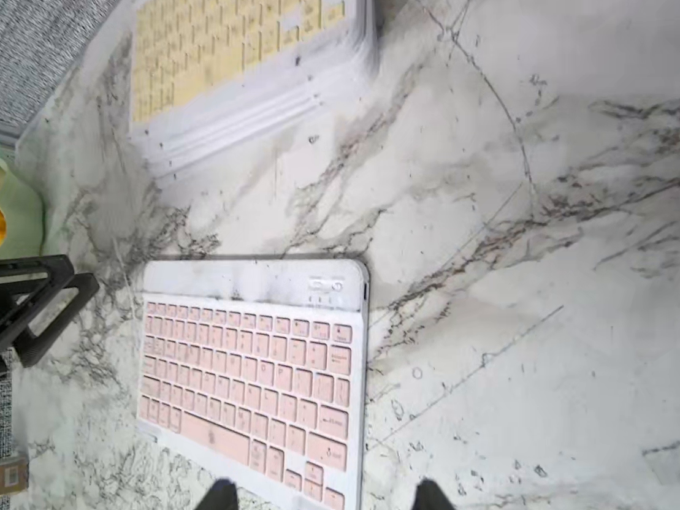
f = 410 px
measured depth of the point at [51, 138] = 0.61 meters
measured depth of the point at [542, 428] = 0.18 meters
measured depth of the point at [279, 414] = 0.27 meters
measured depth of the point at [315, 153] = 0.28 meters
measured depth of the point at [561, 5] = 0.19 meters
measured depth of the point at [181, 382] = 0.35 meters
